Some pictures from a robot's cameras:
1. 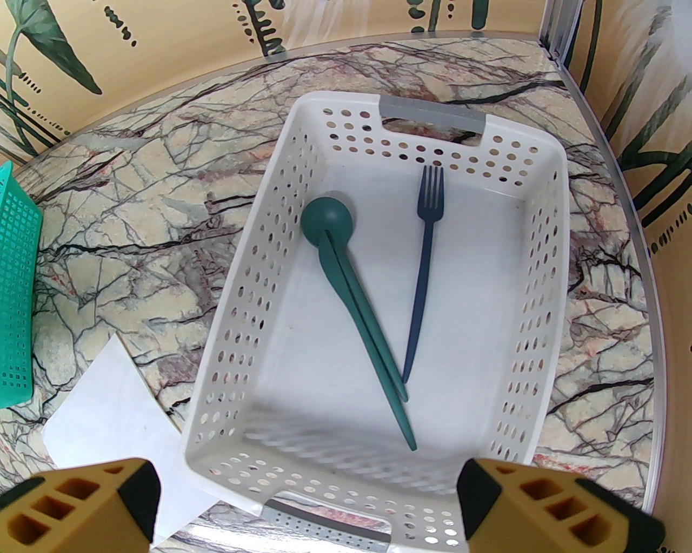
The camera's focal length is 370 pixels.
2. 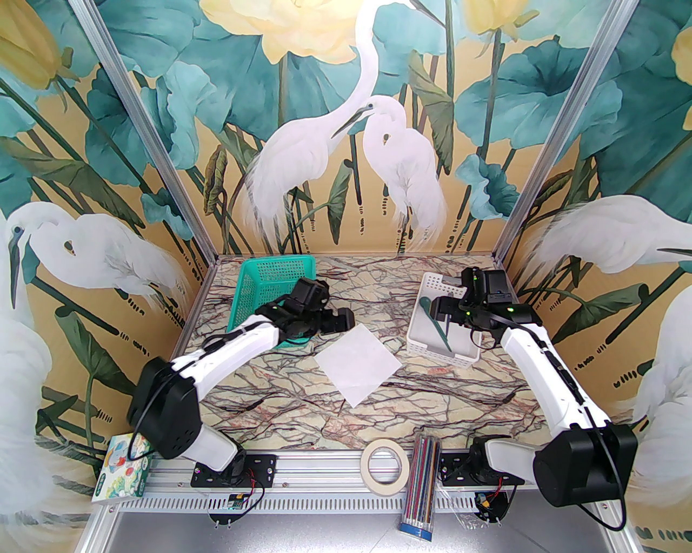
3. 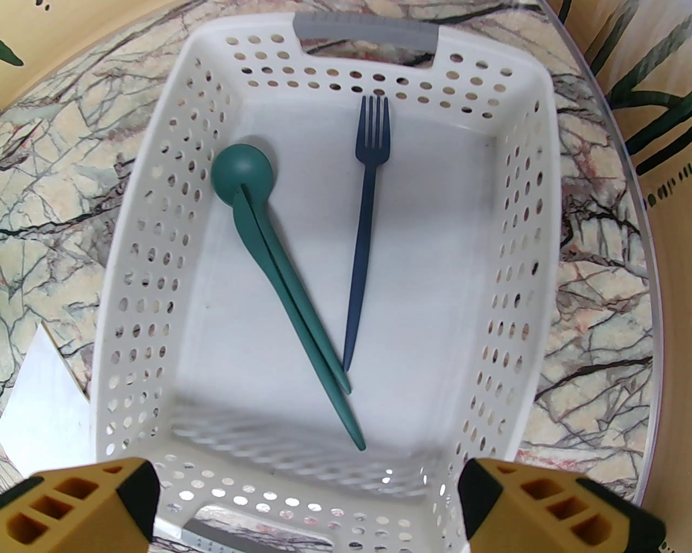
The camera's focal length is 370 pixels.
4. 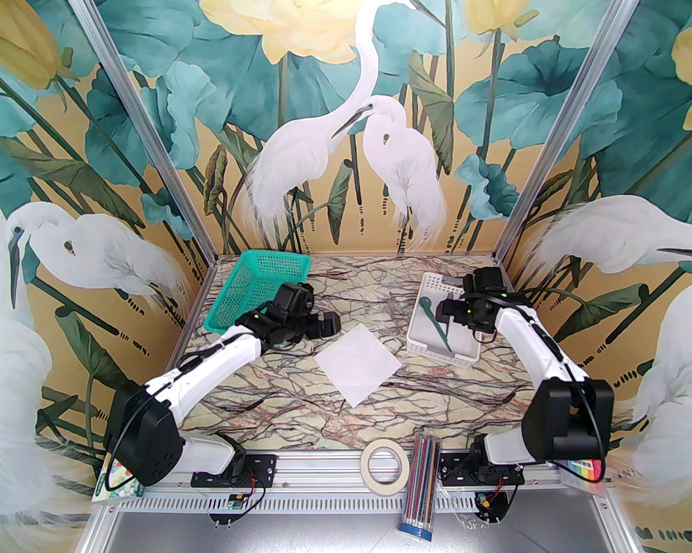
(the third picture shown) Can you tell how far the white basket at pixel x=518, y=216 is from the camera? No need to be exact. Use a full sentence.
The depth at the white basket at pixel x=518, y=216 is 17 centimeters.
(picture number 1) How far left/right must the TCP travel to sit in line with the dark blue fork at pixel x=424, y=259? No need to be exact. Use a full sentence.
Measured left/right from the fingertips, the dark blue fork at pixel x=424, y=259 sits 9 centimeters to the right.
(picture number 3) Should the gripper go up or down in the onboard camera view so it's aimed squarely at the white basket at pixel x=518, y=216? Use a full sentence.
Per the wrist feed, pointing the jaws at the white basket at pixel x=518, y=216 needs a move up.
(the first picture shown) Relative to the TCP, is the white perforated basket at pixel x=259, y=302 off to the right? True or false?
false
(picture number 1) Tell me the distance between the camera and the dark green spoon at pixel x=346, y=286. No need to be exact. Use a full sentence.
Measured from the camera, the dark green spoon at pixel x=346, y=286 is 29 centimeters away.
